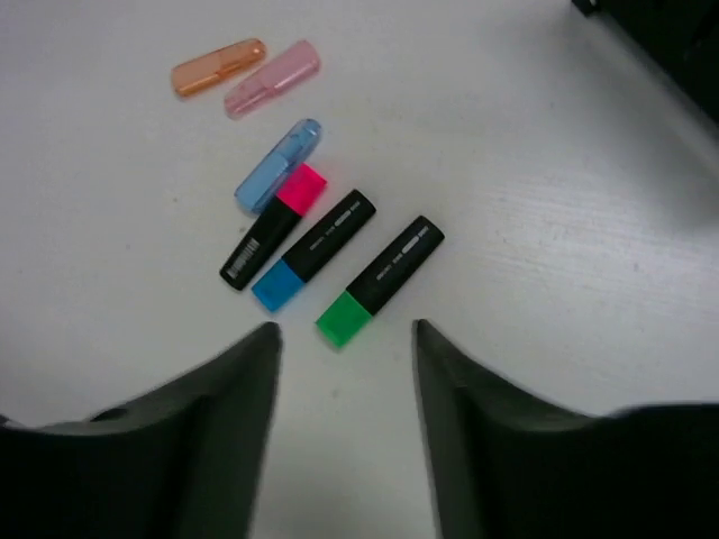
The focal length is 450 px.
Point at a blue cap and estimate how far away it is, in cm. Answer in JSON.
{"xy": [255, 191], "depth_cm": 33.2}
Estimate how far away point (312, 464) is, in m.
0.30
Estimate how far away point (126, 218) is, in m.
0.37
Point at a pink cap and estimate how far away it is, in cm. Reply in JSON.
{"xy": [298, 62], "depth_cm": 34.5}
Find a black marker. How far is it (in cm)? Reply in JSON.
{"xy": [343, 221], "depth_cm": 30.9}
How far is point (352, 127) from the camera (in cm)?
33.6
